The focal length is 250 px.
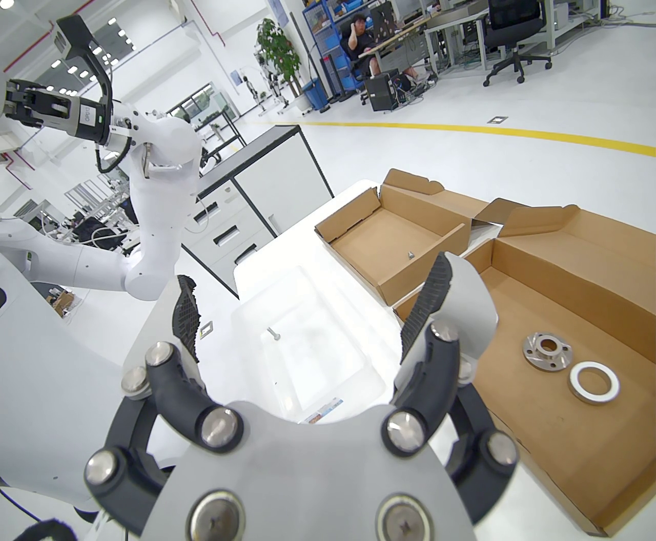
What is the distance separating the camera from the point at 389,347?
1.423 ft

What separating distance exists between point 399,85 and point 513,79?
4.600 feet

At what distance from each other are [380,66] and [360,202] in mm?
3861

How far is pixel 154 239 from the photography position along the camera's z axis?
1.597 ft

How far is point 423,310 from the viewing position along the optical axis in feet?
0.297

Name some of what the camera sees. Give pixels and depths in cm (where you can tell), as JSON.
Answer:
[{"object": "clear plastic tray", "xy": [244, 310]}, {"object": "small rectangular sticker label", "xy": [321, 410], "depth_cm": 41.3}]

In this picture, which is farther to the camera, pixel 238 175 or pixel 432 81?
pixel 432 81

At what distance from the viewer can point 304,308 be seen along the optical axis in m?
0.598

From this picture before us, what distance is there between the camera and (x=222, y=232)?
1.193 m

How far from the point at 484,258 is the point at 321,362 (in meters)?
0.362

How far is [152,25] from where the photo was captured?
165.48 inches

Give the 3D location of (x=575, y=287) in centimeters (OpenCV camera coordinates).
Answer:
(36.5, 3.9, 31.0)

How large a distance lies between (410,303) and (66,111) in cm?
56.3

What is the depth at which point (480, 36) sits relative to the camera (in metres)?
2.651

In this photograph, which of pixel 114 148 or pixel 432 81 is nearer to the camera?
pixel 114 148

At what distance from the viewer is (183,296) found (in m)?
0.099

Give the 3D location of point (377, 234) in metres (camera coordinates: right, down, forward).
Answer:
(0.167, -0.068, 0.662)

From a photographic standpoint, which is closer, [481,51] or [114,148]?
[114,148]
